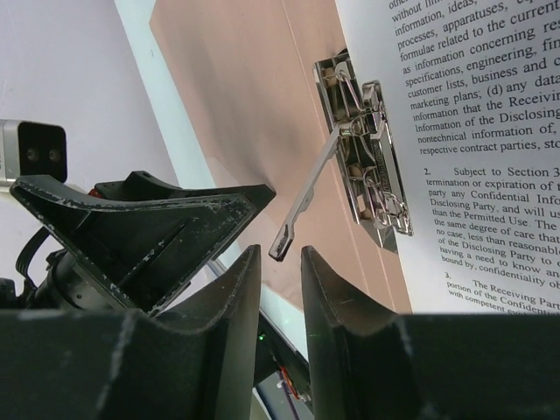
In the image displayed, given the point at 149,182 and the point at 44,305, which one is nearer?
the point at 44,305

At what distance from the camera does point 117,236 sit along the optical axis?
188 millimetres

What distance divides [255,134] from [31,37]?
387 millimetres

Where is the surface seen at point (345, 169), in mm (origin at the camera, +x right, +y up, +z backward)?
(30, 19, -178)

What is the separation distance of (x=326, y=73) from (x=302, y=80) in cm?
2.3

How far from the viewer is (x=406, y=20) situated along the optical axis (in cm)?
11.4

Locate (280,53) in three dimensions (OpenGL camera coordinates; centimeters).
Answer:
(-0.3, 8.1, -18.3)

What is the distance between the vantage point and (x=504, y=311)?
0.131 m

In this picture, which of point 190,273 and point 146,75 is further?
point 146,75

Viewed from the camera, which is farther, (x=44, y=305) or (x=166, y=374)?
(x=44, y=305)

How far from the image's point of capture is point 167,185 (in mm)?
289

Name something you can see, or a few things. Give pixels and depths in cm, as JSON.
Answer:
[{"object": "printed sheet", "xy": [472, 131], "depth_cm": 11.2}, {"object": "metal clip", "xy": [363, 149], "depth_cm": 15.8}, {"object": "salmon folder", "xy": [236, 88], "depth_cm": 24.7}]

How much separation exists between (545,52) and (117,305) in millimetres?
201

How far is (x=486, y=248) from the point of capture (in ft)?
0.413

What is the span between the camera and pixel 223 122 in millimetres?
295

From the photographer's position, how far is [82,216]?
18.3 cm

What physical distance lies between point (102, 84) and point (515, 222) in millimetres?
542

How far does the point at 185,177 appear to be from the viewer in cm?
53.9
